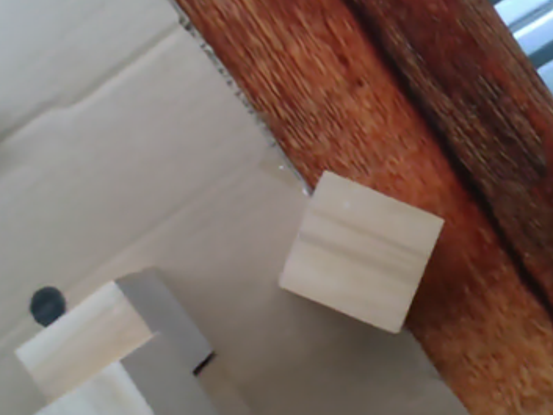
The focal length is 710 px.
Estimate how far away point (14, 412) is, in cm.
40.7
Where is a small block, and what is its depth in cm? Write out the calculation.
Location: (362, 248)
Edge pixels: (299, 227), (421, 277)
Apparent size = √((421 − 299)² + (277 − 227)²) = 132 px
Real size ≈ 6.1 cm
Depth = focal length × real size ÷ apparent size = 710 × 6.1 ÷ 132 = 32.8 cm
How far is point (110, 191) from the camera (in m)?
0.390
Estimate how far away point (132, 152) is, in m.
0.388
